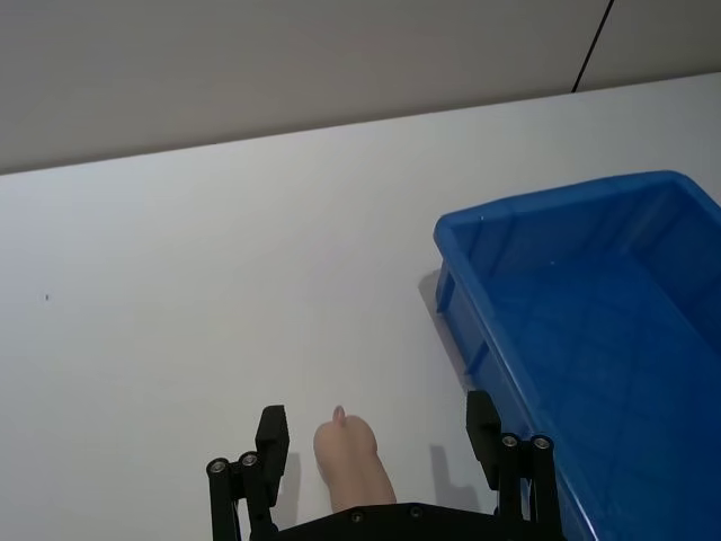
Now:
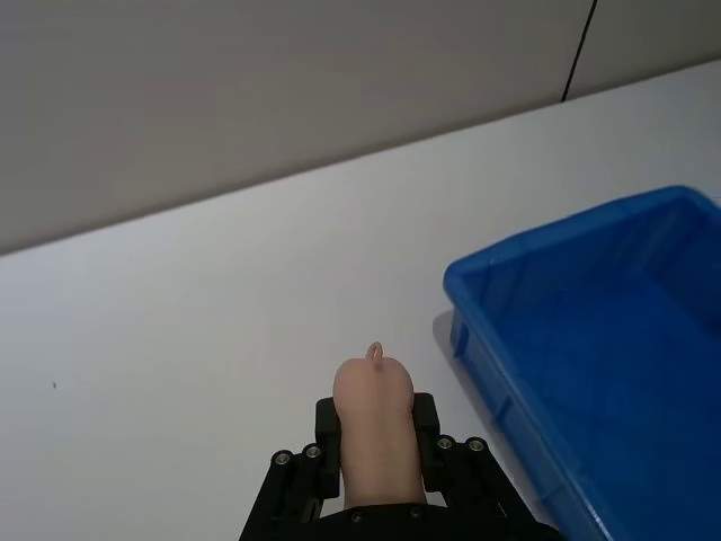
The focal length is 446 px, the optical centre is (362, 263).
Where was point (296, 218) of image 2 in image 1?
[299, 171]
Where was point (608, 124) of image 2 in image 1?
[612, 119]
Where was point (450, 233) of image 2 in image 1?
[446, 201]
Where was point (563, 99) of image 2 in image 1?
[573, 90]
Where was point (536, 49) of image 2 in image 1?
[550, 35]
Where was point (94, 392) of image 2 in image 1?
[87, 309]
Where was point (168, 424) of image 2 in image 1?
[155, 344]
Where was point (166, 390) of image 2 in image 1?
[156, 314]
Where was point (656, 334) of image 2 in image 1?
[632, 312]
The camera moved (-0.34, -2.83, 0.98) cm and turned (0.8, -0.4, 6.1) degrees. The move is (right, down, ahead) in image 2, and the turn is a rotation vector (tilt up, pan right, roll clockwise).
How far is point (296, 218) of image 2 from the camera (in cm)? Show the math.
Match in image 1: (299, 171)
Lens distortion: small
With the camera's turn undone = (299, 171) rotated by (-0.8, 0.4, -6.1) degrees = (293, 185)
Shift in y = 185 - 218 = -33 px
Pixels from centre = 185 - 263 = -78 px
Depth = (focal length · move down - pixels from centre · move ahead) / shift = (446 · (-2.83) - (-78) · 0.98) / (-33) = (-1262.18 - (-76.44)) / (-33) = -1185.74 / (-33) = 35.9 cm
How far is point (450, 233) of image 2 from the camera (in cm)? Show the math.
Match in image 1: (446, 201)
Lens distortion: small
With the camera's turn undone = (446, 201) rotated by (-0.8, 0.4, -6.1) degrees = (442, 199)
Shift in y = 199 - 233 = -34 px
Pixels from centre = 199 - 263 = -64 px
Depth = (focal length · move down - pixels from centre · move ahead) / shift = (446 · (-2.83) - (-64) · 0.98) / (-34) = (-1262.18 - (-62.72)) / (-34) = -1199.46 / (-34) = 35.3 cm
